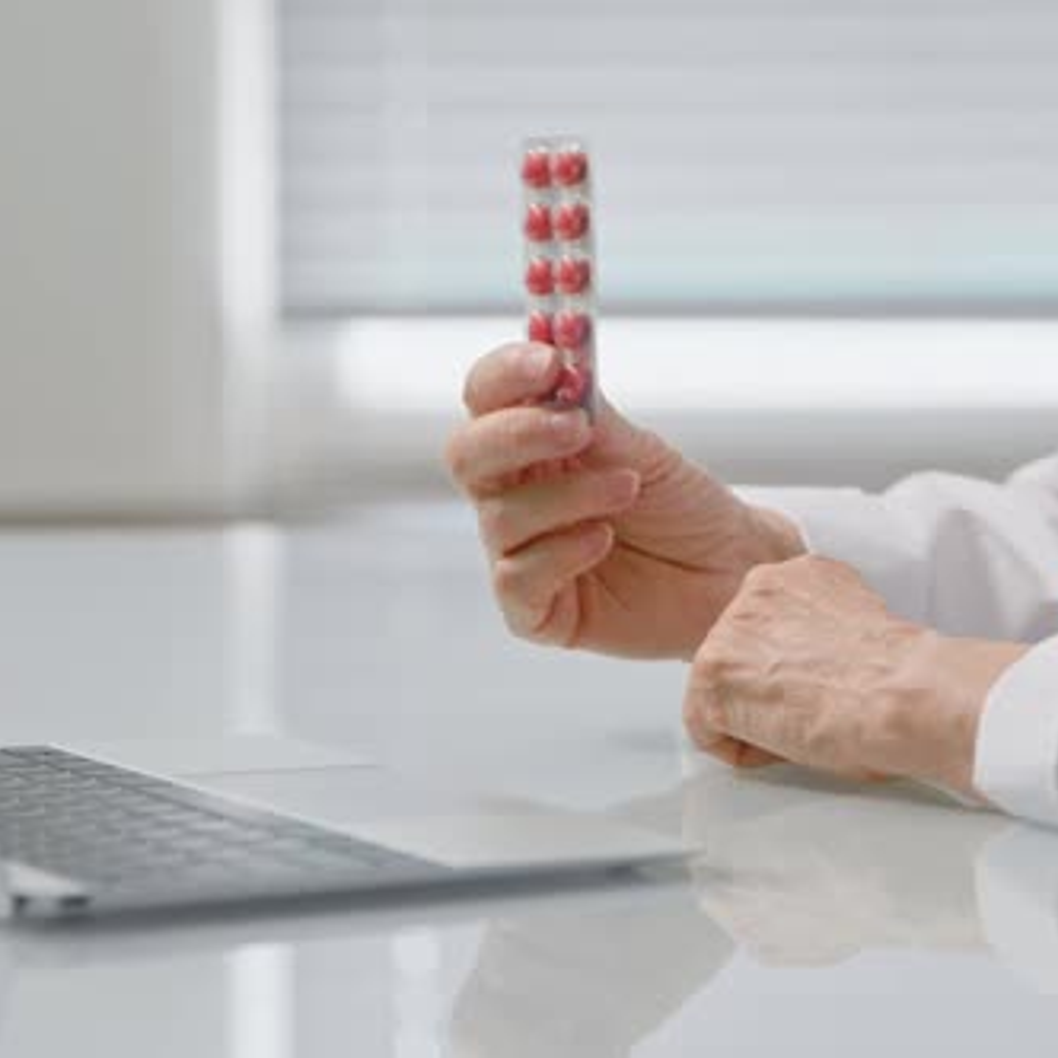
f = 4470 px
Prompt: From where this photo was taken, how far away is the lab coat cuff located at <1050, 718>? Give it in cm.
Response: 116.3

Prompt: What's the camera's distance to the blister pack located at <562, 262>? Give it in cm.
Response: 126.3

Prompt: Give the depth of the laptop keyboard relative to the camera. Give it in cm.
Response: 109.2

